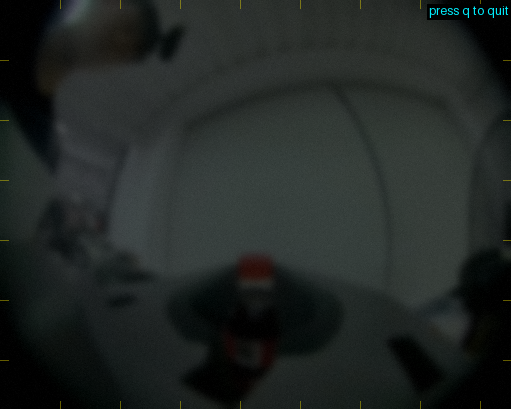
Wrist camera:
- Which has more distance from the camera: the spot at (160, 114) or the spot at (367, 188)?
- the spot at (160, 114)
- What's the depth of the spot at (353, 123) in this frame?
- 639 mm
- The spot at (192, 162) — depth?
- 1078 mm
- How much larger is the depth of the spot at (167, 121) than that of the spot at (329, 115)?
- 537 mm
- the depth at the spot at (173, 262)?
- 914 mm
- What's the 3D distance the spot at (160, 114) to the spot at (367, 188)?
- 2430 mm
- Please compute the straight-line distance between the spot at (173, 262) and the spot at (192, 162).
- 967 mm
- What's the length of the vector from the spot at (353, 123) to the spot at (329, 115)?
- 190 mm
